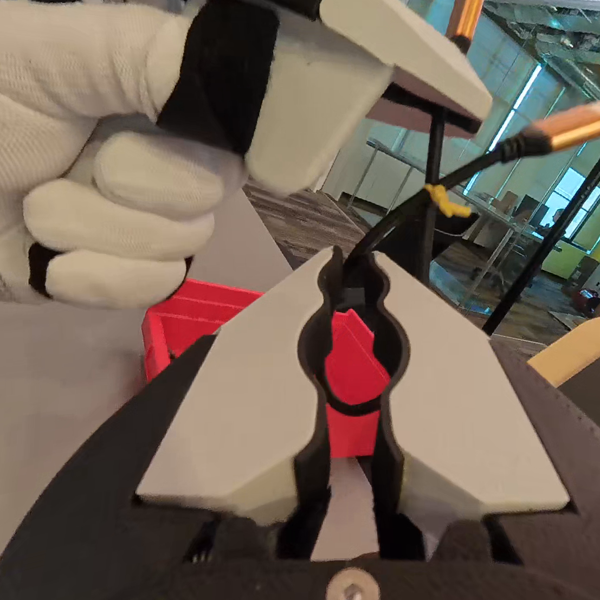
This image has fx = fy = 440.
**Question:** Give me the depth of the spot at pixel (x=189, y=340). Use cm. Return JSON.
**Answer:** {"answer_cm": 59.2}

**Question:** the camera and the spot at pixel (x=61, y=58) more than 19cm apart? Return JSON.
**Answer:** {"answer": false}

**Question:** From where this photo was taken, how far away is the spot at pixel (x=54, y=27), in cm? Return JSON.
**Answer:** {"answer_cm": 11.7}

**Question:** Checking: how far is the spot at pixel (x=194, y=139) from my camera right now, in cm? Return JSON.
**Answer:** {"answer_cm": 12.5}

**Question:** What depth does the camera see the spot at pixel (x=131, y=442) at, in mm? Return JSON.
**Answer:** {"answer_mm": 76}

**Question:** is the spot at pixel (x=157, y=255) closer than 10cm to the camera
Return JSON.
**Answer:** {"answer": false}

